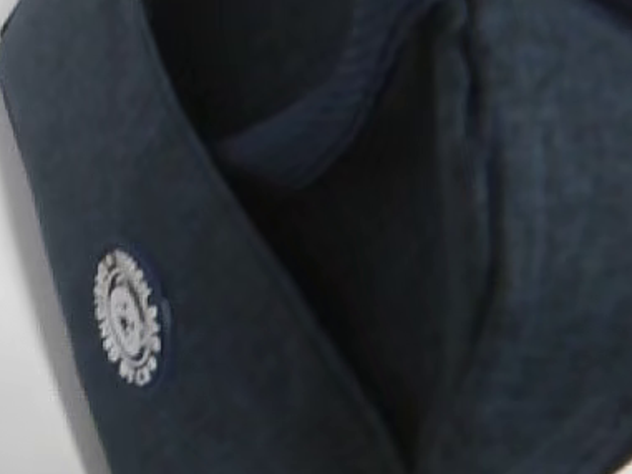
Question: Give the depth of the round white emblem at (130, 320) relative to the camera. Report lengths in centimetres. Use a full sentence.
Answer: The distance from the camera to the round white emblem at (130, 320) is 21.3 centimeters.

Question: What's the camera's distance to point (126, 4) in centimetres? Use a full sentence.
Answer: The photo places point (126, 4) at a depth of 19.7 centimeters.

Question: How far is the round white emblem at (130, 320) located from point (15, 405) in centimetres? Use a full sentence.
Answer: Point (15, 405) lies at a distance from the round white emblem at (130, 320) of about 7.2 centimeters.

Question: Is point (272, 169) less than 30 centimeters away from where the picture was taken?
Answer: yes

